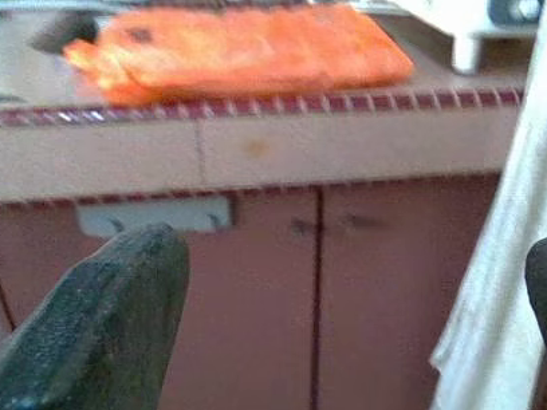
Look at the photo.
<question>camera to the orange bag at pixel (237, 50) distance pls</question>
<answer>It's about 44.4cm away.</answer>
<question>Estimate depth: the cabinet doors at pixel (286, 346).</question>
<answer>Roughly 66.2cm.</answer>
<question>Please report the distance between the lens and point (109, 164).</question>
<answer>I'd estimate 45.8cm.</answer>
